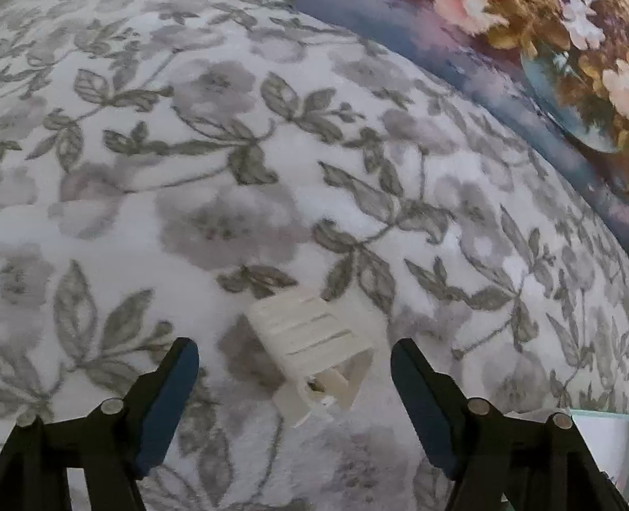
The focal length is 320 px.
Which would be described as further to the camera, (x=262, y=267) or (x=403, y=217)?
(x=403, y=217)

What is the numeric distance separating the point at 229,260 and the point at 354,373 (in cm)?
8.3

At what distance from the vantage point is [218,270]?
0.152m

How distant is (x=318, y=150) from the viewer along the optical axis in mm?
193

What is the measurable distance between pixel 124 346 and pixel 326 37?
296mm

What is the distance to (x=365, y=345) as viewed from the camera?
0.103 meters

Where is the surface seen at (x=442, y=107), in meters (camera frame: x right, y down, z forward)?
(0.119, -0.134, 0.253)

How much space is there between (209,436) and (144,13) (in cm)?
35.7

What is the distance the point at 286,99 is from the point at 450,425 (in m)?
0.211

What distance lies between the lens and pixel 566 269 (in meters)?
0.230

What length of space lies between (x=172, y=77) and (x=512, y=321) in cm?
29.7

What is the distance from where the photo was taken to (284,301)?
130 mm

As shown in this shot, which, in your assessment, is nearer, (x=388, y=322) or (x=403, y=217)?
(x=388, y=322)

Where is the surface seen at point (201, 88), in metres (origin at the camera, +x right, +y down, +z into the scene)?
(-0.077, -0.118, 0.191)

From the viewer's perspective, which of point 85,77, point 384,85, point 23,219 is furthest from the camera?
point 384,85

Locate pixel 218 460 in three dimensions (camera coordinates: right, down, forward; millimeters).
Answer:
(-42, 94, 119)

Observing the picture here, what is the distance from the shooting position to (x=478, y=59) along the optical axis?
0.244 metres

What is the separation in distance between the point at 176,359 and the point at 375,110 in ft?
0.709

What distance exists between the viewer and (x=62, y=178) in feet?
0.467

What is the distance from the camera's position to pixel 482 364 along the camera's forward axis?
6.76 inches

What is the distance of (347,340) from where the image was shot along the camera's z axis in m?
0.105

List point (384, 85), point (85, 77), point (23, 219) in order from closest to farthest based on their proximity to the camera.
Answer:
point (23, 219) < point (85, 77) < point (384, 85)

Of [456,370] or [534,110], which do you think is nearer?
[456,370]
